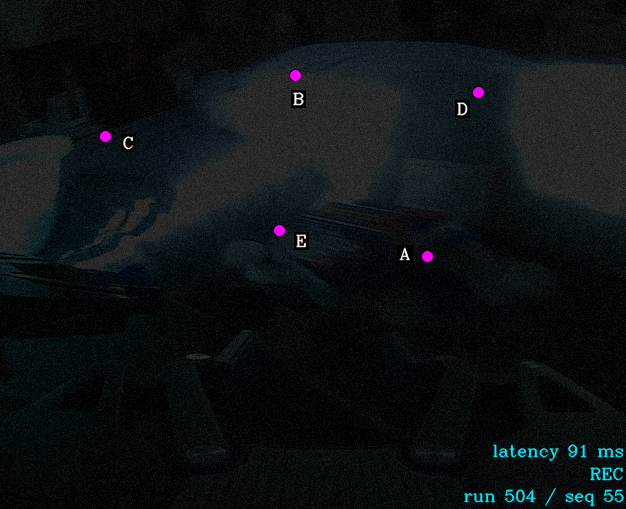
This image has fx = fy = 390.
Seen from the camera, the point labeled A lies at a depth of 12.0 in.
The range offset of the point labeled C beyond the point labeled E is 20.4 in.
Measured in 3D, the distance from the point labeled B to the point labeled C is 23.2 in.
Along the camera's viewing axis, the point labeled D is 15.9 in out.
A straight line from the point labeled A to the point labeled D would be 9.4 in long.
